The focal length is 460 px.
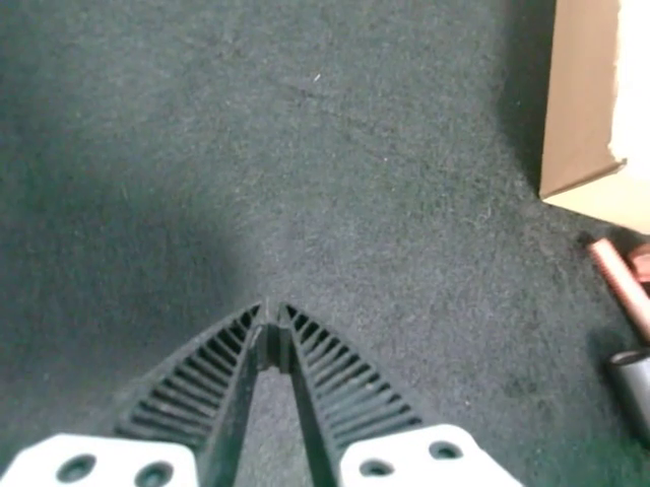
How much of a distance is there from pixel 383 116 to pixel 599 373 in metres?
0.12

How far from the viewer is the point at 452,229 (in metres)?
0.16

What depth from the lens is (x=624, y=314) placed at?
172 mm

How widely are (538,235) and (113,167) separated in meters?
0.15

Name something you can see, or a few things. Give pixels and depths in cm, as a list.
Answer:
- tabletop [306,153]: 15.8 cm

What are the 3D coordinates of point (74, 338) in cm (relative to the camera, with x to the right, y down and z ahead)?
(-7.0, 3.0, 13.5)

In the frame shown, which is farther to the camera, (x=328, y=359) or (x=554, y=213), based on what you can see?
(x=554, y=213)

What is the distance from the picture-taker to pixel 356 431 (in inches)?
3.19

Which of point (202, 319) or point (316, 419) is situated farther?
point (202, 319)

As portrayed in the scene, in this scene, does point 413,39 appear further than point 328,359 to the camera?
Yes

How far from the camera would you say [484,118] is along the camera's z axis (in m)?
0.18

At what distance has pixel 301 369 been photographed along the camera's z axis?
100 millimetres

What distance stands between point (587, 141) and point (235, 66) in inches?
4.85

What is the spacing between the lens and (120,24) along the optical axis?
6.23 inches

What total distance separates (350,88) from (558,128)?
0.08m

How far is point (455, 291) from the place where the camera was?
0.16 meters

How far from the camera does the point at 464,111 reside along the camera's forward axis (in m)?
0.18

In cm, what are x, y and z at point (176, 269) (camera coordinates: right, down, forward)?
(-4.2, 1.0, 14.2)
